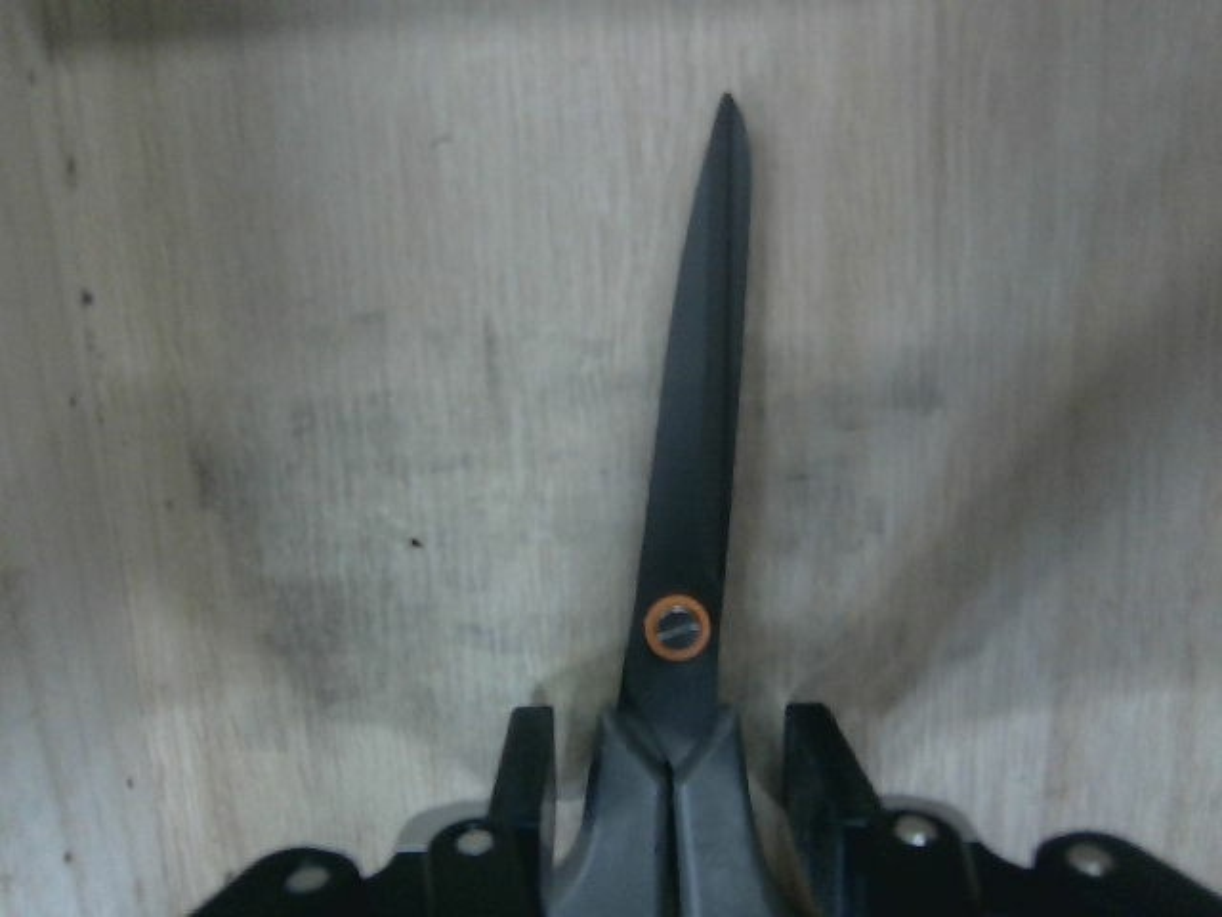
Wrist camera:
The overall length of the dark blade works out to 94mm.
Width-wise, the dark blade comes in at 12mm.
